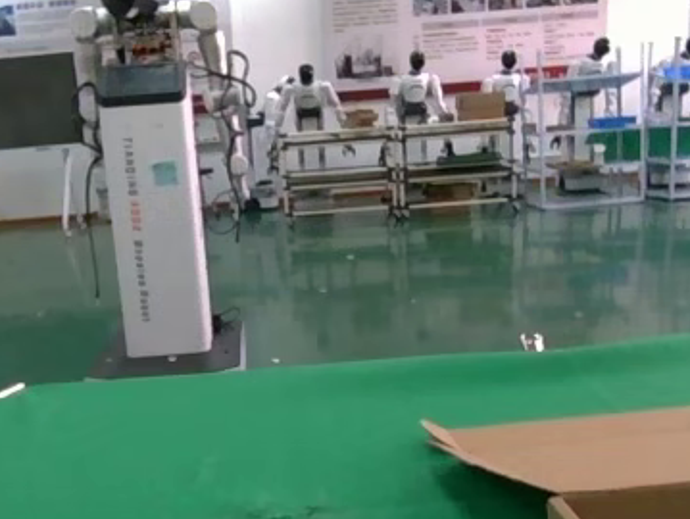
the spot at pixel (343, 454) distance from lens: 70cm
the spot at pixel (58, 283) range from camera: 485cm
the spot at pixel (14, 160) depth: 661cm
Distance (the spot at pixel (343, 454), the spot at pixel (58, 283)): 457cm
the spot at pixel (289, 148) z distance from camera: 615cm
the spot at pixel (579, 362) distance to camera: 92cm
